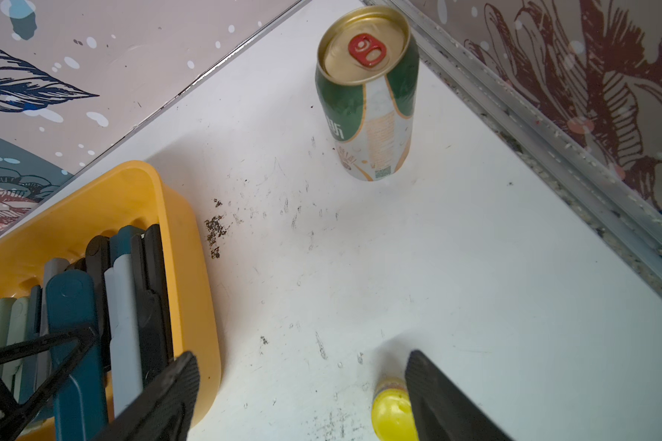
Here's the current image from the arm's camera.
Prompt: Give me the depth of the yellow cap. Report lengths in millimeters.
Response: approx. 161 mm

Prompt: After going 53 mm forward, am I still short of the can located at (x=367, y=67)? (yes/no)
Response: yes

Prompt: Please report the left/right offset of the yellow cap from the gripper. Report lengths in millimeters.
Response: right 56 mm

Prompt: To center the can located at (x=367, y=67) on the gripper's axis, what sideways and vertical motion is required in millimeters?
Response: right 36 mm / up 97 mm

